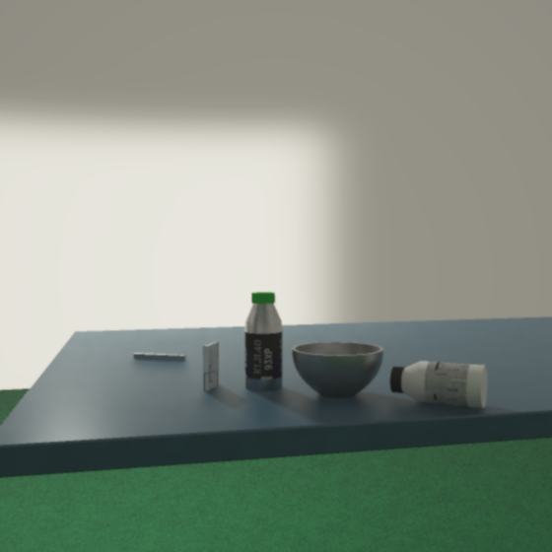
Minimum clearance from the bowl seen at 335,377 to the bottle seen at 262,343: 0.02 m
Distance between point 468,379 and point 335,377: 0.14 m
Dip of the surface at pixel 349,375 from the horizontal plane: 66°
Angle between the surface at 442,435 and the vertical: 0°
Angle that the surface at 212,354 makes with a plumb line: 0°
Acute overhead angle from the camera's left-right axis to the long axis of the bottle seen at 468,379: 26°
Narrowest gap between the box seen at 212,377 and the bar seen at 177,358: 0.19 m
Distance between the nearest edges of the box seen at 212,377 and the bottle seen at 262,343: 0.04 m
